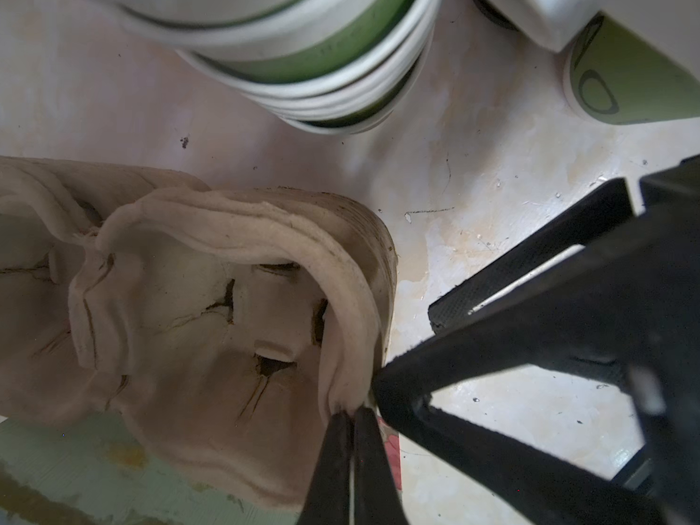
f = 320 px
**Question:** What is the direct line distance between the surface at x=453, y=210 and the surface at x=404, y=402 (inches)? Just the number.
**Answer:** 6.6

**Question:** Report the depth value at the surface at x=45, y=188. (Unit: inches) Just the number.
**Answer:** 4.6

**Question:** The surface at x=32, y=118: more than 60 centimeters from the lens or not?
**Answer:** no

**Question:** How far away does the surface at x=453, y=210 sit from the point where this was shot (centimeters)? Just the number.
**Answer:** 22.7

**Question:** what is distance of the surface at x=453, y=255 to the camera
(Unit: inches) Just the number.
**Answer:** 9.2

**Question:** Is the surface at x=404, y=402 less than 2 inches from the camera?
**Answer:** no

